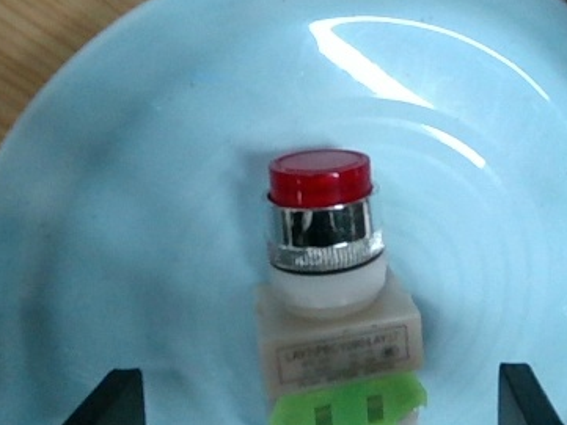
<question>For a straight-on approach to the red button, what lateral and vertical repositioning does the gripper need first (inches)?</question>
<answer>0.0 left, then 2.3 up</answer>
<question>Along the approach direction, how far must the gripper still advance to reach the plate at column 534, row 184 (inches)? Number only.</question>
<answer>0.4</answer>
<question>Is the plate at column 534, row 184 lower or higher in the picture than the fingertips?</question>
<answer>higher</answer>
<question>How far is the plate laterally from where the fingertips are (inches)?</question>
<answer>2.3 right</answer>
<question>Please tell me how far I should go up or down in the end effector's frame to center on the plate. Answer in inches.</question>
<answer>2.1 up</answer>
